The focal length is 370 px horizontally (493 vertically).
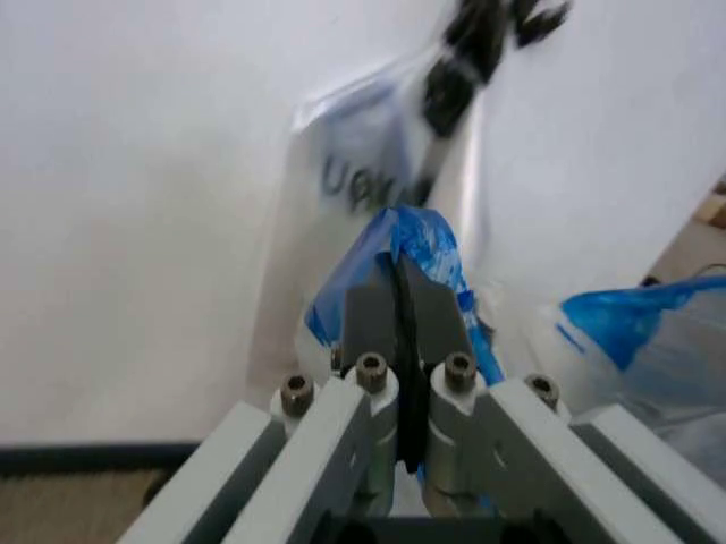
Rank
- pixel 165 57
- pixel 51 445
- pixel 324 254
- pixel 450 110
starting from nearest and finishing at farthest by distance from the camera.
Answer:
pixel 165 57 < pixel 450 110 < pixel 324 254 < pixel 51 445

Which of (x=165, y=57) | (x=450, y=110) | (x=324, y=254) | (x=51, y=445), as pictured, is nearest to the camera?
(x=165, y=57)

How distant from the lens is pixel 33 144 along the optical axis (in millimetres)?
316

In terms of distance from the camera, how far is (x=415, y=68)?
0.35 m

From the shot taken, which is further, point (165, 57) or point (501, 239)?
point (501, 239)

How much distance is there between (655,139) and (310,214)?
0.47m

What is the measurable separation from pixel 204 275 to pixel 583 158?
0.49 metres

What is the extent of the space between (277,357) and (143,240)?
0.19 meters

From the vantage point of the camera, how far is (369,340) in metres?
0.10

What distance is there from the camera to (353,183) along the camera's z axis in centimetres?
38.7

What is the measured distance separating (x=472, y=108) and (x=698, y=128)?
0.38 metres

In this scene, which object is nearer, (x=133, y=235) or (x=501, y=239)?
(x=133, y=235)

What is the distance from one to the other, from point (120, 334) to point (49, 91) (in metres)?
0.22

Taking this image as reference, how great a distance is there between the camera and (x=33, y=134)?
313 millimetres

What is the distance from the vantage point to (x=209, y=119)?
34.2cm

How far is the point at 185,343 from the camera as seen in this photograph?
466 millimetres

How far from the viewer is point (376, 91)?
355 mm

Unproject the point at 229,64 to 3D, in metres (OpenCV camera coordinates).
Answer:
(-0.119, -0.138, 0.324)

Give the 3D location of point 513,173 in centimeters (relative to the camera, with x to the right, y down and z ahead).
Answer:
(18.8, -9.3, 46.6)

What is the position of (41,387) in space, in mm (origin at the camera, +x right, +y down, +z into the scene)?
(-396, 106, 446)

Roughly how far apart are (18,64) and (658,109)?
2.213 ft

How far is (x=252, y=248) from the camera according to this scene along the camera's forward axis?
0.42 metres

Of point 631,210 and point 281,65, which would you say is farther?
point 631,210
